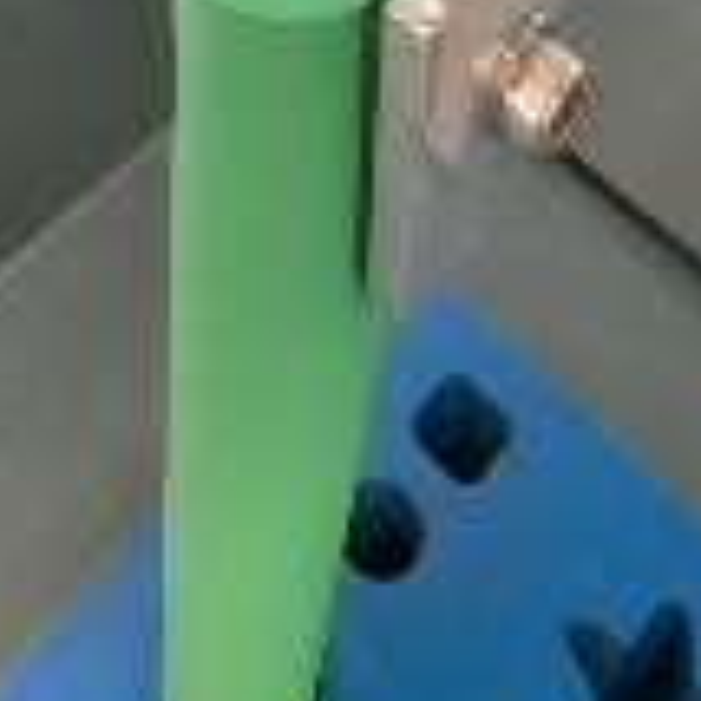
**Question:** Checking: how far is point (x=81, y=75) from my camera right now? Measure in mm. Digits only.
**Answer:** 361

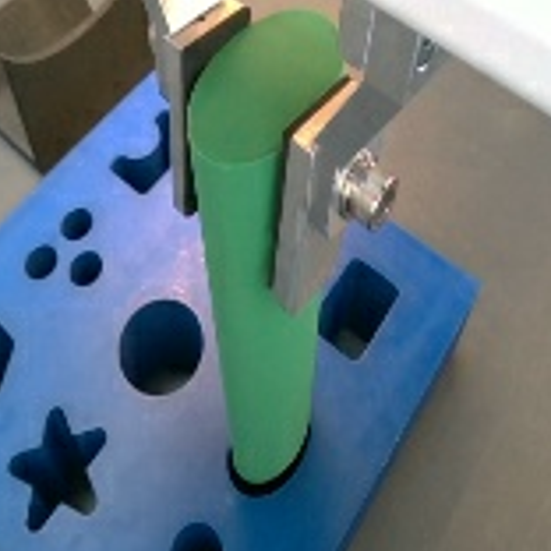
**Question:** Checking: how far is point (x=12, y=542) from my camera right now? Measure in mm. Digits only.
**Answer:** 226

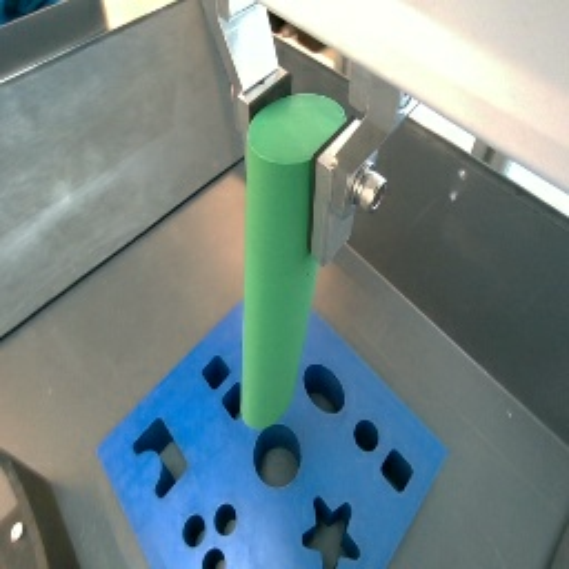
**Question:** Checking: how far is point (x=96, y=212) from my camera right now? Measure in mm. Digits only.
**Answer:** 537

